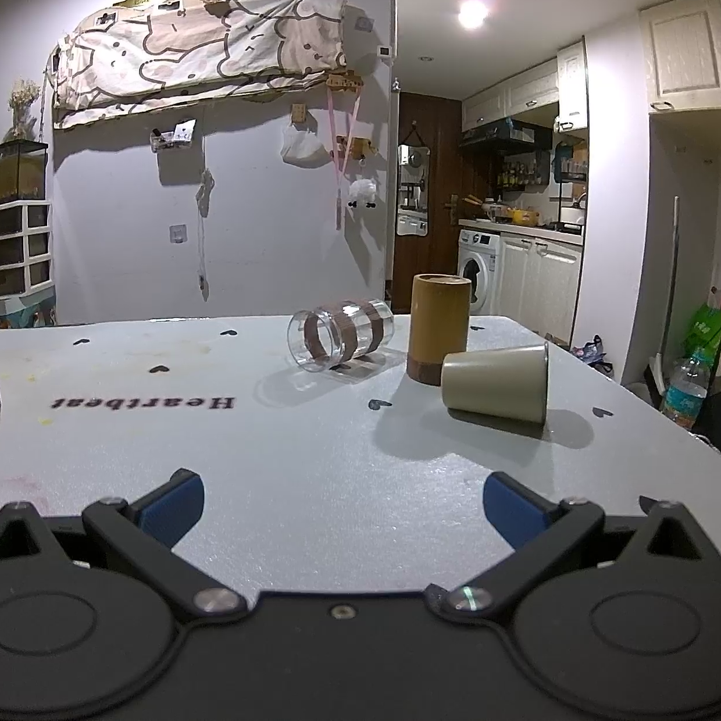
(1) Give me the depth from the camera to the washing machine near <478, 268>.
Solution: about 2.876 m
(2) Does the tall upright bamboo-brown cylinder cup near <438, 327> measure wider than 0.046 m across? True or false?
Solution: true
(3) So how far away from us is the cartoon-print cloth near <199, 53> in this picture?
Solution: about 0.986 m
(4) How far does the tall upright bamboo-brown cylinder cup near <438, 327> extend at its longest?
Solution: about 0.125 m
